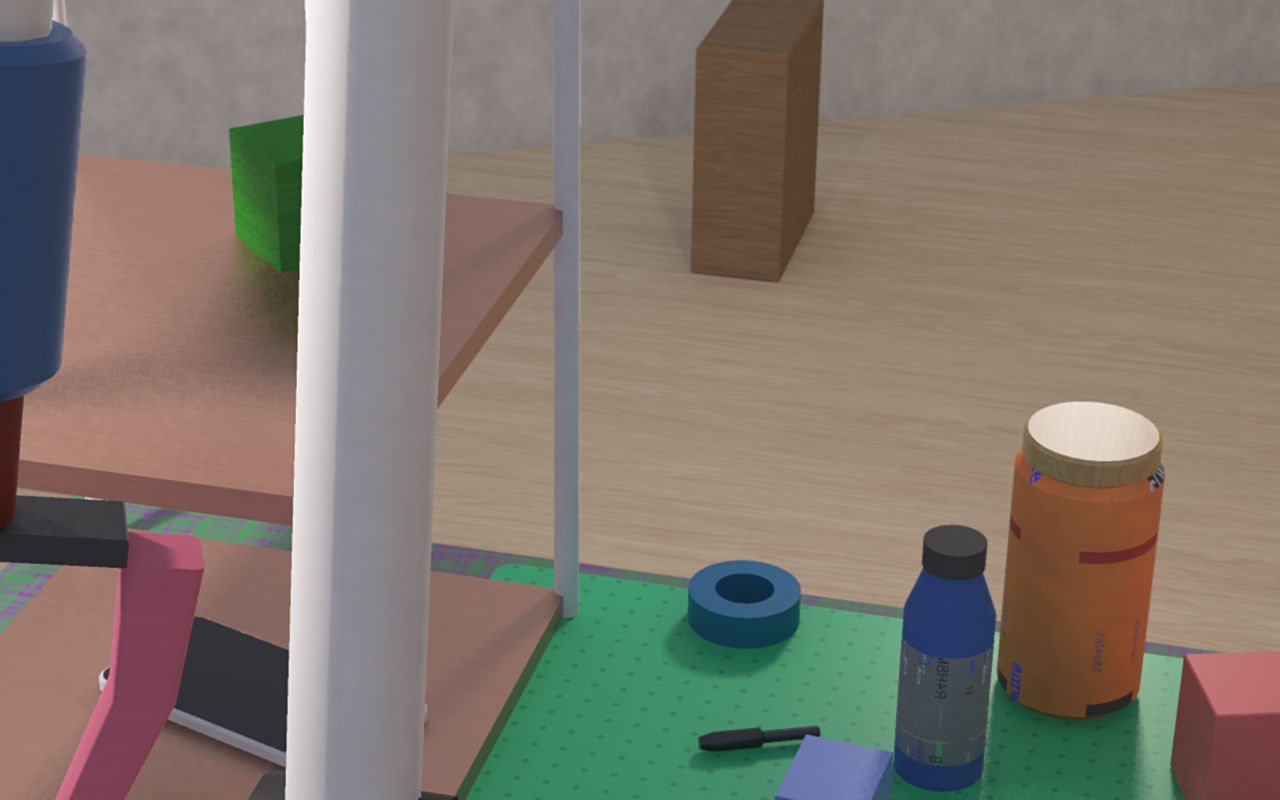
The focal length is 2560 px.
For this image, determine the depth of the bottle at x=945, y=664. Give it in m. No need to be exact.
1.2 meters.
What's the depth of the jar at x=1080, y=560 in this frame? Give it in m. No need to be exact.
1.2 meters.
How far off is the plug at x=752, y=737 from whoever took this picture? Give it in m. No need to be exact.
1.3 meters.
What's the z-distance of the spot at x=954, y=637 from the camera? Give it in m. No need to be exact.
1.2 meters.
